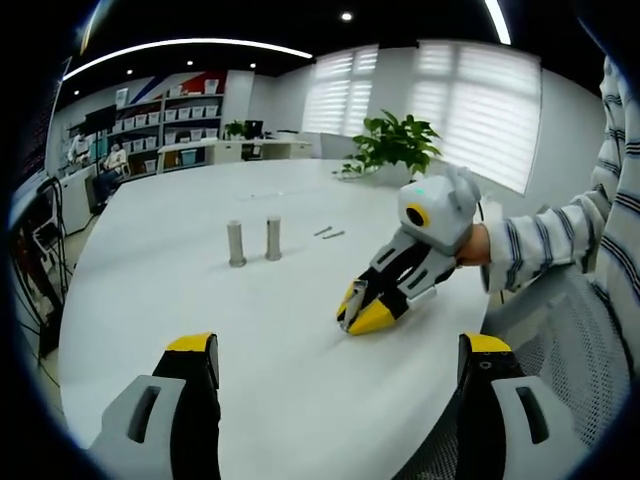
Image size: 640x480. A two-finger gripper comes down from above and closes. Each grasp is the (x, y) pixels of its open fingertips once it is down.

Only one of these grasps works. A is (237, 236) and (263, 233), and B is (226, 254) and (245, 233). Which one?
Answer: B

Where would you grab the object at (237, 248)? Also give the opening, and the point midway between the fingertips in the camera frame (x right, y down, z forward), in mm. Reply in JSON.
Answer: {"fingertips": [[221, 244], [249, 242]], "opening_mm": 41, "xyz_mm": [-137, -2, 272]}

